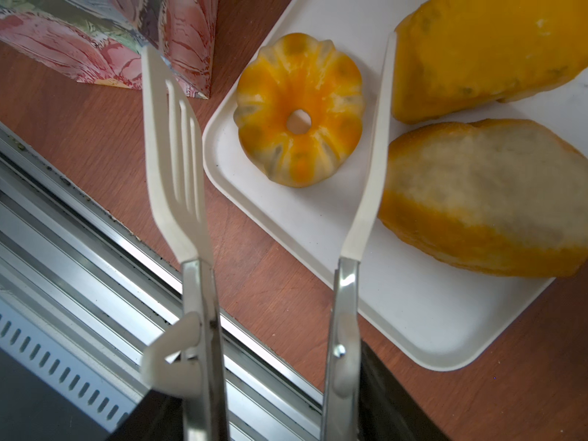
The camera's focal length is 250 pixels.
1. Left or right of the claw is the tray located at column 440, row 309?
Right.
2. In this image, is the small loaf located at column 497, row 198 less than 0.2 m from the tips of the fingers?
Yes.
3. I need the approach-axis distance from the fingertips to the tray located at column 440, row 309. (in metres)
~0.087 m.
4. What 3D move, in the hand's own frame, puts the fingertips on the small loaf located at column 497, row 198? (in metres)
0.118 m right, then 0.036 m up, then 0.063 m forward.
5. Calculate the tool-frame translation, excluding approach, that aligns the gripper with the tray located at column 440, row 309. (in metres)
0.131 m right, then 0.065 m down.
